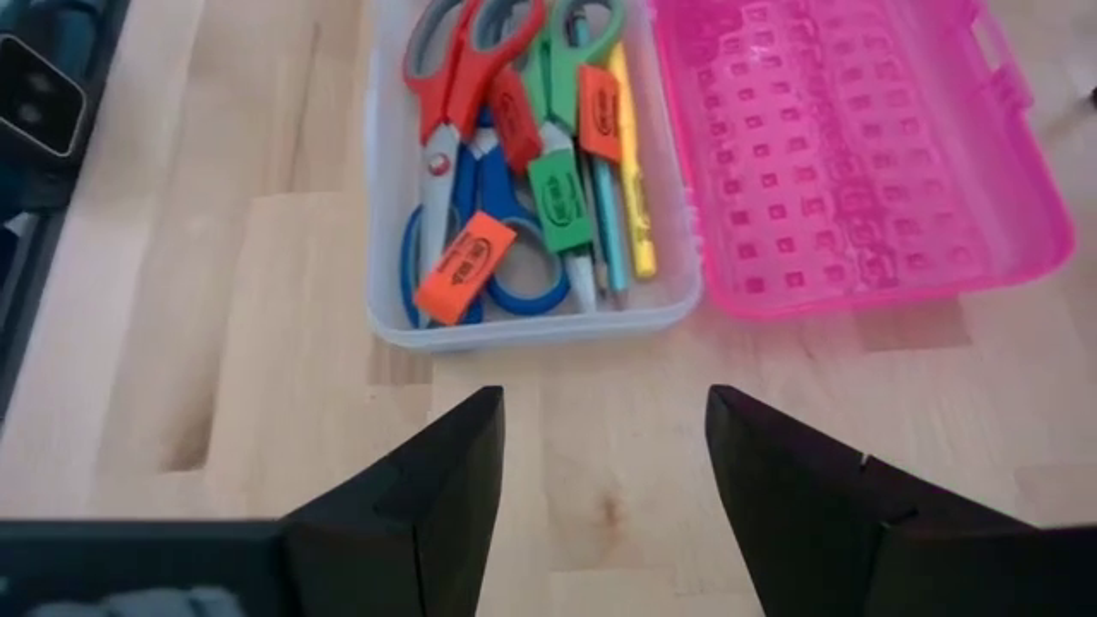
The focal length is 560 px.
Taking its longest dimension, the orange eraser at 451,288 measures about 0.049 m.
